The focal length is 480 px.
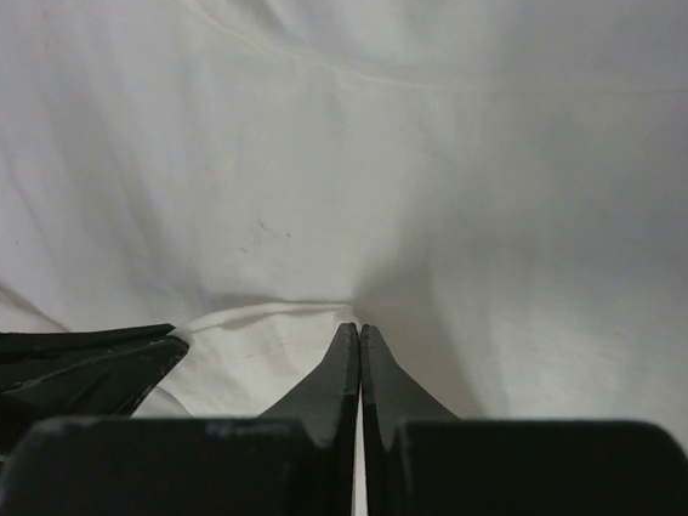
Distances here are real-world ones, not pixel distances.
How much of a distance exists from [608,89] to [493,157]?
35mm

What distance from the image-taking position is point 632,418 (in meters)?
0.146

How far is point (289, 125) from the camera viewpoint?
182mm

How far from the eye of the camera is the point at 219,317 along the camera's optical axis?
0.880 feet

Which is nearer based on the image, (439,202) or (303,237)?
(439,202)

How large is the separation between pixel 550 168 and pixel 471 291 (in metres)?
0.051

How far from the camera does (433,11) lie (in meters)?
0.133

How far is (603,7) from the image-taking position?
0.110 m

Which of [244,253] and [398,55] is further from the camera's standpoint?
[244,253]

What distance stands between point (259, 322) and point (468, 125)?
15.2 cm

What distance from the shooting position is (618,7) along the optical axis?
10.8 cm

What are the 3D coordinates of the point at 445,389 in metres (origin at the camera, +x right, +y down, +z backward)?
(0.041, 0.053, -0.189)

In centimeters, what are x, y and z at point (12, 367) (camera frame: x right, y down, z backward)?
(-14.5, 4.8, -21.0)

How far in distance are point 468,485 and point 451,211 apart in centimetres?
13.1

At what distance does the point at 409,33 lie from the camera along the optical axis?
0.140m

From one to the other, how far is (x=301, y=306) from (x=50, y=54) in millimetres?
193

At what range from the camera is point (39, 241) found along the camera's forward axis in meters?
0.384

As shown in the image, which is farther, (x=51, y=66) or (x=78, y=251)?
(x=78, y=251)

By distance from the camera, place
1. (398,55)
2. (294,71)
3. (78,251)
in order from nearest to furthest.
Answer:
(398,55)
(294,71)
(78,251)

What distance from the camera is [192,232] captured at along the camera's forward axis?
0.250 metres

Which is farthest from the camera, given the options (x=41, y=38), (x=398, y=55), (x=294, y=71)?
(x=41, y=38)

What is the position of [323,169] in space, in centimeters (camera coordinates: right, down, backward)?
(-0.8, -3.3, -18.0)
